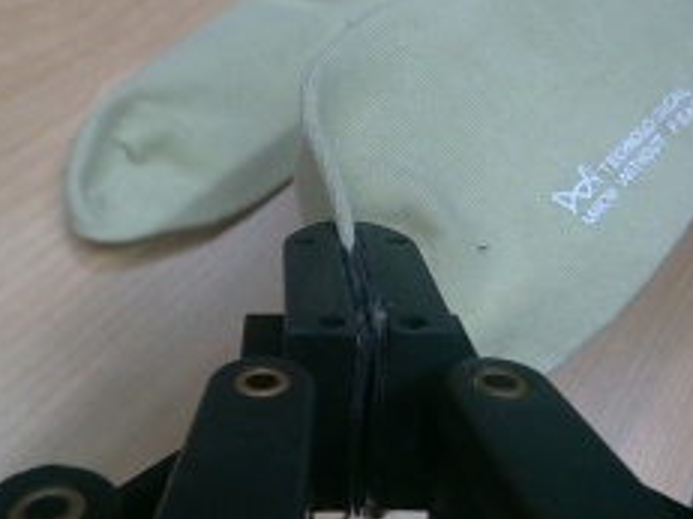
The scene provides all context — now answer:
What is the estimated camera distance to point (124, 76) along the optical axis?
23.8cm

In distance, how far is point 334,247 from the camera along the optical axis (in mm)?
100

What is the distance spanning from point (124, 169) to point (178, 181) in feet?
0.063

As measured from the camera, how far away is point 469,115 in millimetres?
126

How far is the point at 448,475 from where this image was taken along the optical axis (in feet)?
0.256

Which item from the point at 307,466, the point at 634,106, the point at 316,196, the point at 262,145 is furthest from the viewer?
the point at 262,145

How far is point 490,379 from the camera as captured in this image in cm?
7.7

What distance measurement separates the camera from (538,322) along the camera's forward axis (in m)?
0.116

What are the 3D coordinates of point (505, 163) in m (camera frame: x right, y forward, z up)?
(0.029, 0.124, 0.018)

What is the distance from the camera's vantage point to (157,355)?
0.190m

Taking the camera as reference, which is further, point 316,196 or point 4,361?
point 4,361

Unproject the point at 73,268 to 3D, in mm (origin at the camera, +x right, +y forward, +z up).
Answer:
(-86, 196, -3)

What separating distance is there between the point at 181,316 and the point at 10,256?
0.186 ft

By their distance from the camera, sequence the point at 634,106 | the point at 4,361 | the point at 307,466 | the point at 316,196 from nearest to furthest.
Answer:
1. the point at 307,466
2. the point at 316,196
3. the point at 634,106
4. the point at 4,361

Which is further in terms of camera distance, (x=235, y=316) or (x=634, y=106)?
(x=235, y=316)

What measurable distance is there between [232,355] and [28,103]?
0.119 metres

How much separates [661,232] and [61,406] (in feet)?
0.507

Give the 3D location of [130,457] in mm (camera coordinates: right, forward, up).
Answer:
(-60, 174, -55)

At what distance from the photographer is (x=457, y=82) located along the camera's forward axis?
5.03 inches

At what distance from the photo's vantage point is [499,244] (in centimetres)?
11.7

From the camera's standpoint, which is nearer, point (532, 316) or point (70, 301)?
point (532, 316)

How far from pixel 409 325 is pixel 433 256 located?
0.103 ft

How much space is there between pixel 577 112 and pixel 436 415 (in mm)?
81
